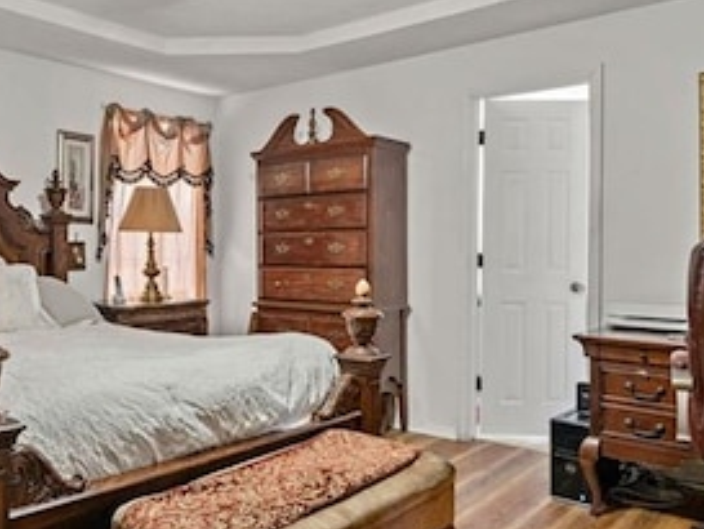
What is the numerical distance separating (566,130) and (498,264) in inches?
37.9

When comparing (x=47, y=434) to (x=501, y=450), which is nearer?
(x=47, y=434)

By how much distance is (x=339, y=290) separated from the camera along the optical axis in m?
4.67

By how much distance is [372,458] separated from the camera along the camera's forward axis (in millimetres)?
2333

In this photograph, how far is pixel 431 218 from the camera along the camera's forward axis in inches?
191

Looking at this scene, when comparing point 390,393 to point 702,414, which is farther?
point 390,393

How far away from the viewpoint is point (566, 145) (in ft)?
16.2

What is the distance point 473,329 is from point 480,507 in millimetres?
1413

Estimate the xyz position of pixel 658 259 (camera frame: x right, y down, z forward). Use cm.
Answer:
(152, -4, 413)

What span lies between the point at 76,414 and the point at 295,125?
140 inches

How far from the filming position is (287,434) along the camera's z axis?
2.60 meters

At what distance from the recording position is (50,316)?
358 centimetres

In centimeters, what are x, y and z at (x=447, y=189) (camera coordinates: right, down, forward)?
(56, -49, 480)

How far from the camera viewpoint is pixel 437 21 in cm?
413

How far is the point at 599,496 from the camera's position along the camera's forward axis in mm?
3537

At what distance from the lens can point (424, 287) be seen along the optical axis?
4890 millimetres

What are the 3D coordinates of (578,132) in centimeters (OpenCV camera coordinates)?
(138, -86, 495)

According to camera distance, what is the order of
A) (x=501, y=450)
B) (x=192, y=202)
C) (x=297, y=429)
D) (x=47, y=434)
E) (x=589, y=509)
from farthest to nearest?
1. (x=192, y=202)
2. (x=501, y=450)
3. (x=589, y=509)
4. (x=297, y=429)
5. (x=47, y=434)

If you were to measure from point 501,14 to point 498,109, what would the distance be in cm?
81

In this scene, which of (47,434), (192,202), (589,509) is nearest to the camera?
(47,434)

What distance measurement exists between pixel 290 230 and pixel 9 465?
345cm

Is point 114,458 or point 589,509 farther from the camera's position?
point 589,509

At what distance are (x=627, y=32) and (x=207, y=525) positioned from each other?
3618 mm
